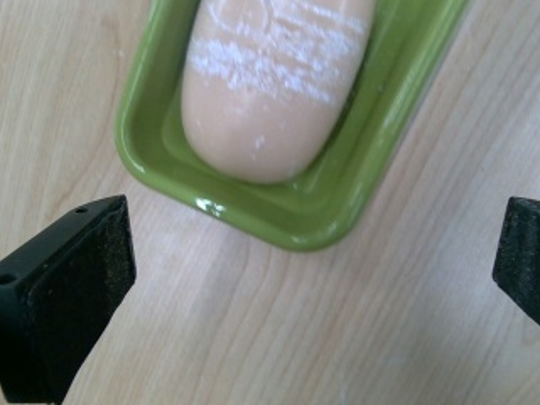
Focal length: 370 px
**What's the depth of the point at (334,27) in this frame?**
Approximately 11.3 cm

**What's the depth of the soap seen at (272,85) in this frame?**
Approximately 11.8 cm

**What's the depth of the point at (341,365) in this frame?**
Approximately 17.3 cm

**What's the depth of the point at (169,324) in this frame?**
Approximately 18.2 cm

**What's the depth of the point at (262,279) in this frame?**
Approximately 17.1 cm

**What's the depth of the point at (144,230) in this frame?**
Approximately 17.5 cm

